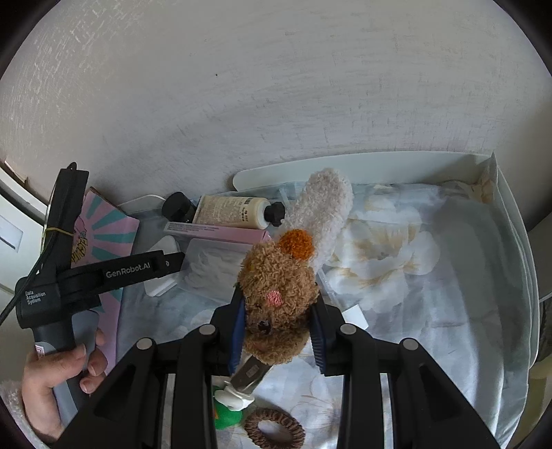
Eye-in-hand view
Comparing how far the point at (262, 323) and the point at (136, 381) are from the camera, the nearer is the point at (136, 381).
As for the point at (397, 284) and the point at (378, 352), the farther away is the point at (397, 284).
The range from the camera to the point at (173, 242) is 21.2cm.
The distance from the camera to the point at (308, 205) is 12.6cm.
